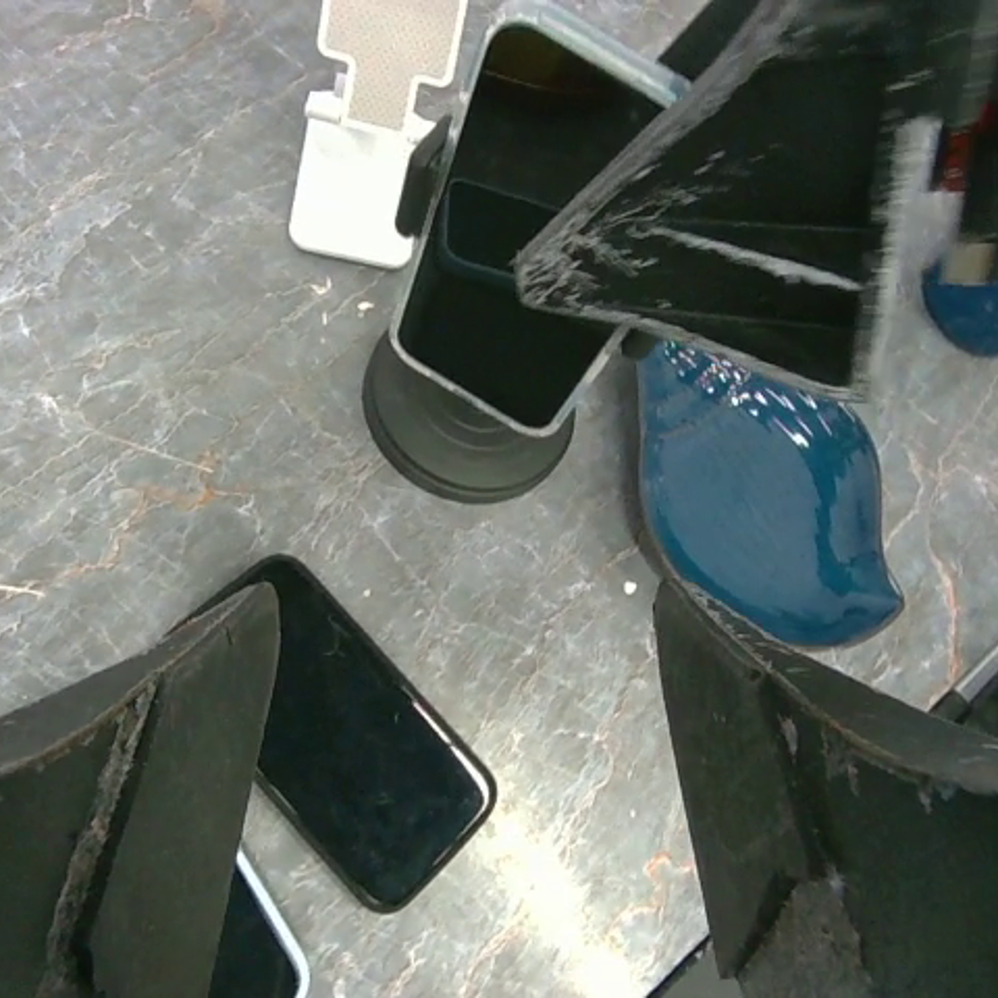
The forward distance from the fingertips along the gripper's pointing direction to the black stand seen at x=437, y=441 is 7.7 inches.
The forward distance from the fingertips along the gripper's pointing direction to the phone seen at x=364, y=768 is 2.1 inches.
The forward distance from the fingertips along the gripper's pointing direction to the blue dish seen at x=757, y=468 is 8.7 inches.
